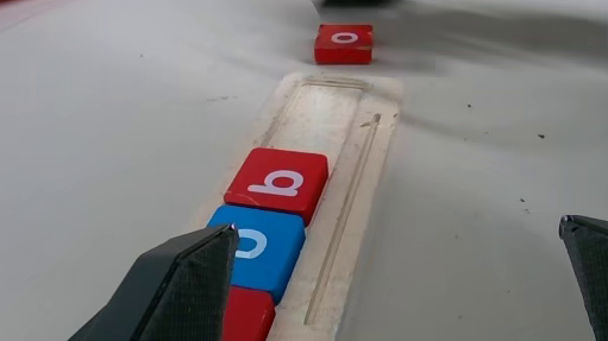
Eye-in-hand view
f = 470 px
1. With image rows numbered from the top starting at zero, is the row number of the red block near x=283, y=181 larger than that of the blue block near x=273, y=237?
no
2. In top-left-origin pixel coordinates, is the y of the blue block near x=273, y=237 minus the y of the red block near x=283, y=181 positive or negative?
positive
